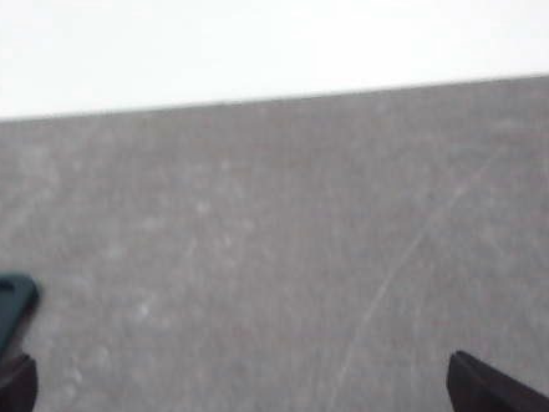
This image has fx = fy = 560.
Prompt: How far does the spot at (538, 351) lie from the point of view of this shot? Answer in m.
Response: Somewhere near 0.305 metres.

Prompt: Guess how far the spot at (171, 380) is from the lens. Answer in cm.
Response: Looks like 29.6 centimetres.

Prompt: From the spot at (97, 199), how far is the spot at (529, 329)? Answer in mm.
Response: About 359 millimetres.

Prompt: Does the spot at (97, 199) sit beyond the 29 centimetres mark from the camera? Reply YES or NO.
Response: YES.

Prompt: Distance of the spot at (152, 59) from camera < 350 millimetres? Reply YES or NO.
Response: NO.

